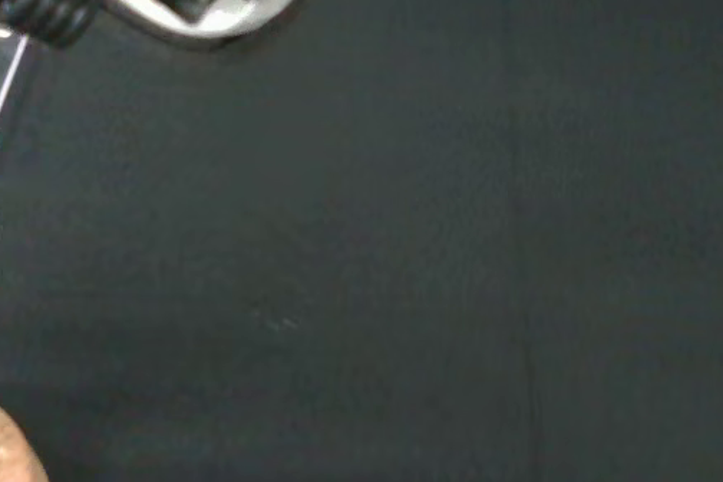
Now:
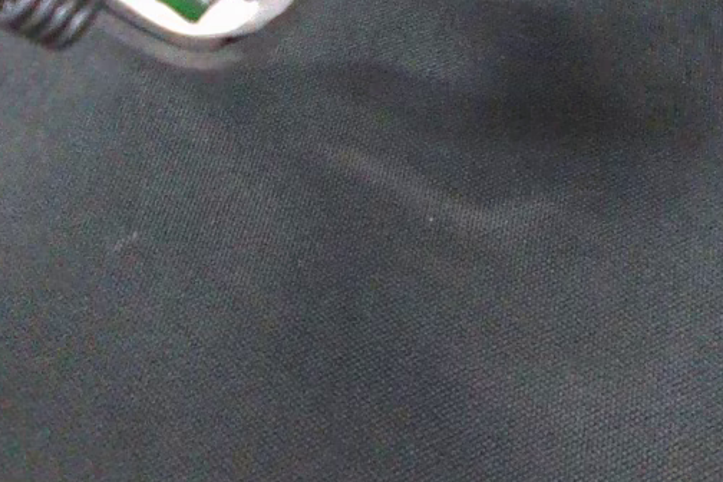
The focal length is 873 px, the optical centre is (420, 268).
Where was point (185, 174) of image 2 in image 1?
[267, 200]
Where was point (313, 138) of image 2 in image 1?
[316, 183]
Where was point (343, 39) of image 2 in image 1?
[321, 144]
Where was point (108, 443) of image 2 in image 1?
[262, 295]
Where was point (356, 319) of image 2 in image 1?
[346, 246]
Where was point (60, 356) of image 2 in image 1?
[235, 268]
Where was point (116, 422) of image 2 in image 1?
[263, 288]
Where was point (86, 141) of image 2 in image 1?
[223, 190]
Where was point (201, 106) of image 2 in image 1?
[267, 174]
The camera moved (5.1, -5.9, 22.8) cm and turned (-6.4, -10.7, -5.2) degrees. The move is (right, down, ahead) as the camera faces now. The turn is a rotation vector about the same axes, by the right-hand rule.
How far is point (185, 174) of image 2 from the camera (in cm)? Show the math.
Match in image 1: (267, 200)
Lens distortion: small
Corrected for the turn = (267, 200) rotated by (6.4, 10.7, 5.2) degrees = (442, 96)
Disparity in x = 442 - 185 = 257 px
Pixels from centre = 442 - 420 = 22 px
Depth = (focal length × move right - pixels from centre × move ahead) / disparity = (873 × 5.1 - 22 × 22.8) / 257 = (4452.3 - 501.6) / 257 = 3950.7 / 257 = 15.4 cm
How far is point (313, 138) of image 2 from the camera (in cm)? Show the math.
Match in image 1: (316, 183)
Lens distortion: small
Corrected for the turn = (316, 183) rotated by (6.4, 10.7, 5.2) degrees = (492, 82)
Disparity in x = 492 - 313 = 179 px
Pixels from centre = 492 - 420 = 72 px
Depth = (focal length × move right - pixels from centre × move ahead) / disparity = (873 × 5.1 - 72 × 22.8) / 179 = (4452.3 - 1641.6) / 179 = 2810.7 / 179 = 15.7 cm
